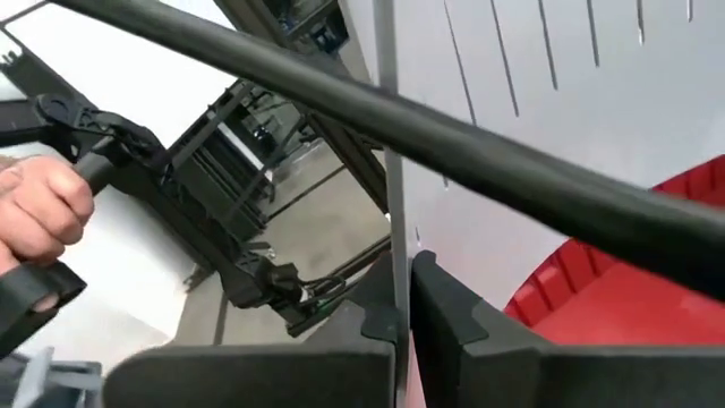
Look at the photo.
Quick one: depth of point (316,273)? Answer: 207.4 centimetres
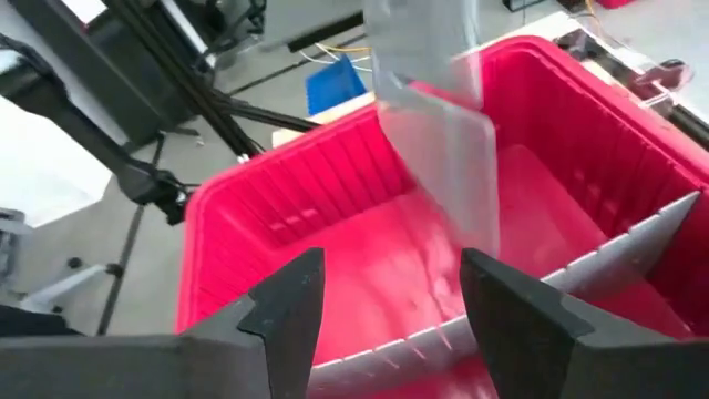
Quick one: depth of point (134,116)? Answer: 254.5 centimetres
